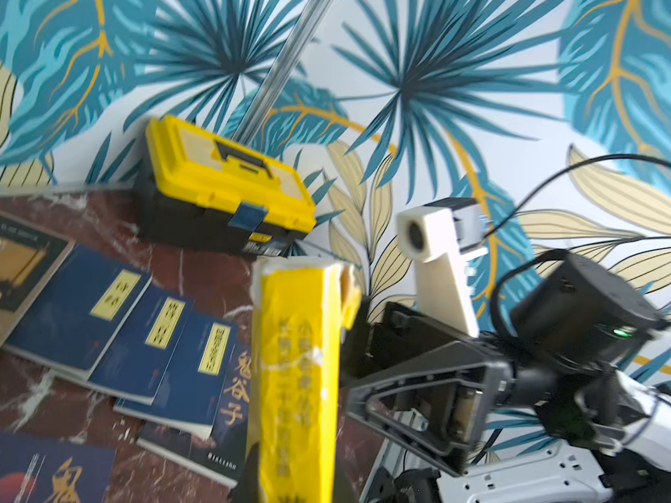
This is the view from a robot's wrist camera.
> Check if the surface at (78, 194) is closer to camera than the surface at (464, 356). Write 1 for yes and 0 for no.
0
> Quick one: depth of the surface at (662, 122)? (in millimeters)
About 584 mm.
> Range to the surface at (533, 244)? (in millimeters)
About 682 mm.
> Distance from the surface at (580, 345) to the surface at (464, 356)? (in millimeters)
About 104 mm.
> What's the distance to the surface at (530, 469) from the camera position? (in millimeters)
About 477 mm.
